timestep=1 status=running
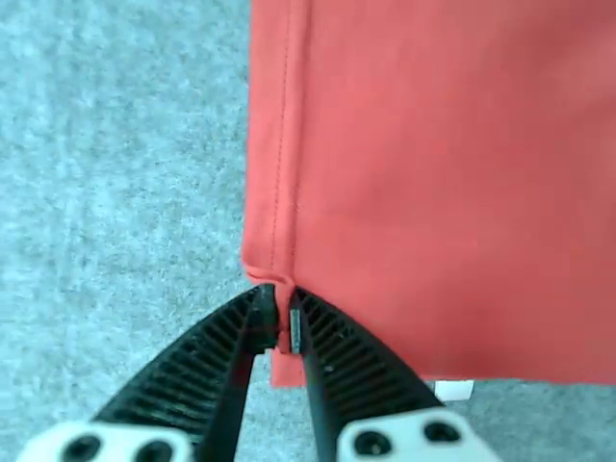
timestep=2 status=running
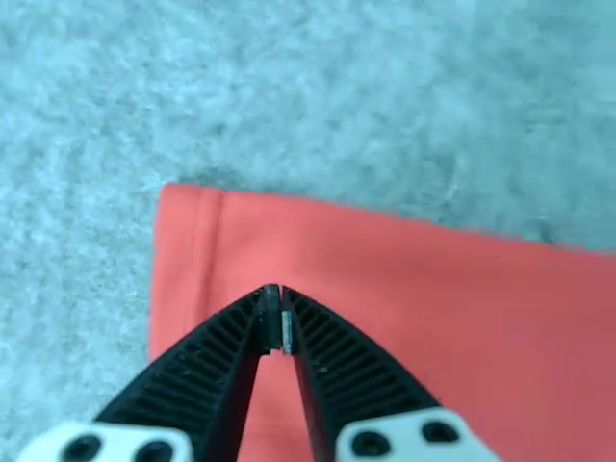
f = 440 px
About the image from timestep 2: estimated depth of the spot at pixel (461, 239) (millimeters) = 145
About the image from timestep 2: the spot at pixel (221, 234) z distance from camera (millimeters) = 139
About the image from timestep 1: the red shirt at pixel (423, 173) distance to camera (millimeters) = 146
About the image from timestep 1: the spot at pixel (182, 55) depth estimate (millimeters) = 149
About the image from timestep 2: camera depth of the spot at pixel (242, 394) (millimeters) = 102
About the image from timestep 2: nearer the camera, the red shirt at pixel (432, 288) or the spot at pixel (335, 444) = spot at pixel (335, 444)
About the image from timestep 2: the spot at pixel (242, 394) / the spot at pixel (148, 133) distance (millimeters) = 81
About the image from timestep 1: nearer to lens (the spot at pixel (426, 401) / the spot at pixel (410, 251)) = spot at pixel (426, 401)
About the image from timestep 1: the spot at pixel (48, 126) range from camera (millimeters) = 154
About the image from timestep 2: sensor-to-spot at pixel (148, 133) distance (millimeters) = 133
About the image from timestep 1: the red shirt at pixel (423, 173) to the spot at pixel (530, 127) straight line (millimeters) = 37
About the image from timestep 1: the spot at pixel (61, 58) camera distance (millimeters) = 149
